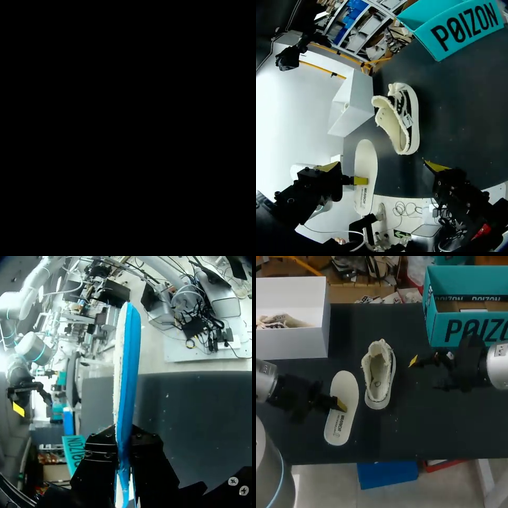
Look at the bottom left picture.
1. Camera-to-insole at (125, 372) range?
6.5 cm.
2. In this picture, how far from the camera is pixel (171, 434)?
17.2 cm.
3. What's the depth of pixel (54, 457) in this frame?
280.1 cm.
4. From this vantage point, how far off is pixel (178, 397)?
17.3 cm.
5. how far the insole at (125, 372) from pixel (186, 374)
14.1 cm.
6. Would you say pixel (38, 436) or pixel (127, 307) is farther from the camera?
Pixel (38, 436).
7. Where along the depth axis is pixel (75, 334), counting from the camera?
335.6 cm.
